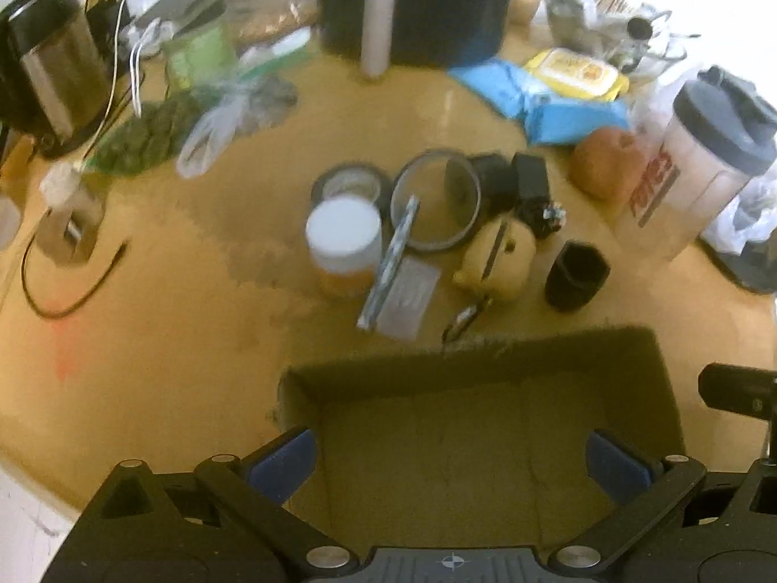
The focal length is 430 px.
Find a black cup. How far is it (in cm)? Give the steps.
Pixel: (572, 277)
Edge pixels: (557, 310), (594, 246)
Size in the image = sqrt((594 - 557)^2 + (310 - 246)^2) = 74 px
Actual size ≈ 6.0 cm
Depth = focal length * actual size / size in the image = 430 * 6.0 / 74 = 34.9 cm
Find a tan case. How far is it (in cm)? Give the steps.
Pixel: (498, 263)
Edge pixels: (470, 242), (529, 277)
Size in the image = sqrt((529 - 470)^2 + (277 - 242)^2) = 69 px
Actual size ≈ 5.2 cm
Depth = focal length * actual size / size in the image = 430 * 5.2 / 69 = 32.4 cm
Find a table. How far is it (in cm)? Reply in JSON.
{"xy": [171, 354], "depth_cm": 28.9}
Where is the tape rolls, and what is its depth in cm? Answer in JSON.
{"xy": [436, 208], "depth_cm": 37.4}
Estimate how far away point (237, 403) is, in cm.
28.2
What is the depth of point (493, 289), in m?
0.31
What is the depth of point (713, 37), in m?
0.48
